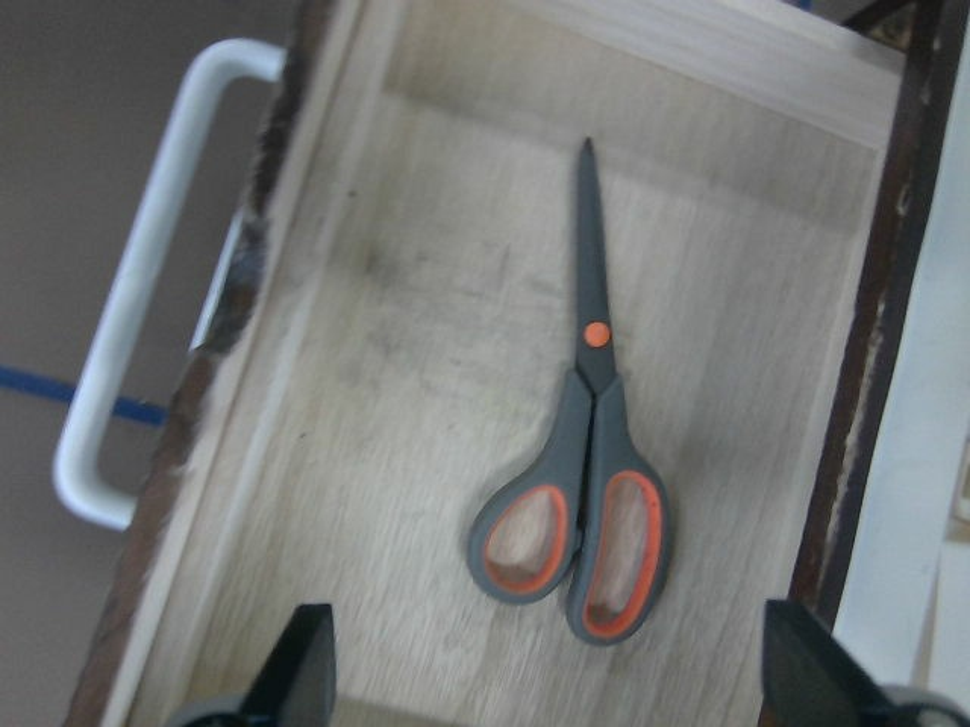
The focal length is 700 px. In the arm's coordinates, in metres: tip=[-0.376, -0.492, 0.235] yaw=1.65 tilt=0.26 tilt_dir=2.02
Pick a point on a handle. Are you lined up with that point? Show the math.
Handle: pixel (228, 61)
Where the gripper would land: (447, 509)
Offset right in the image ~ -0.077 m
Offset up in the image ~ 0.159 m
Image right, in the arm's axes = (cos(yaw), sin(yaw)) = (cos(1.65), sin(1.65)) = (-0.079, 0.997)
Image up, in the arm's axes = (-sin(yaw), cos(yaw)) = (-0.997, -0.079)
Move = offset right * image right + offset up * image up = -0.077 * (-0.079, 0.997) + 0.159 * (-0.997, -0.079) = (-0.152, -0.089) m
New position = tip + move = (-0.376, -0.492) + (-0.152, -0.089) = (-0.528, -0.581) m
Length of the move = sqrt((-0.152)**2 + (-0.089)**2) = 0.176 m
Lined up (within 0.02 m)? 0.176 >= 0.02, so no
